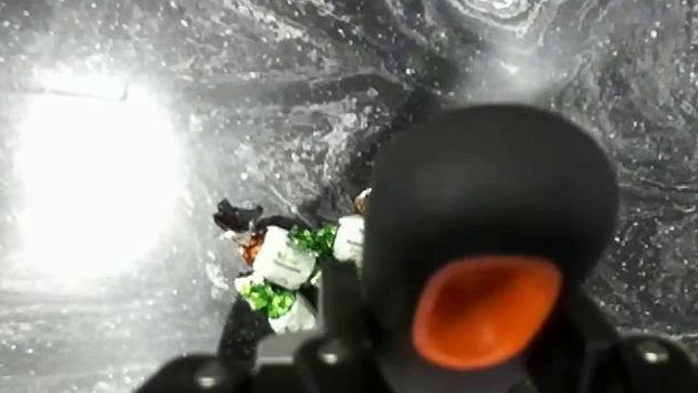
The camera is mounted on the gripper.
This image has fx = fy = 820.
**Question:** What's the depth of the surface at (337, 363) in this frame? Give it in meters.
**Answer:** 0.123 meters

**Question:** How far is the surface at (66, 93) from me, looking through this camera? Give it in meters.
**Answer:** 0.301 meters

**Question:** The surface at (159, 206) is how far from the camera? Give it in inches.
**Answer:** 12.5 inches

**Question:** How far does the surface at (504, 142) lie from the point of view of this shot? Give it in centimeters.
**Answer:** 13.6 centimeters

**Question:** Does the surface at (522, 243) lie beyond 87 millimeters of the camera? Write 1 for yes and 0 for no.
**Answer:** 1

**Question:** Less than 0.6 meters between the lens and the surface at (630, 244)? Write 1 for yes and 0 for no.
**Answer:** 1

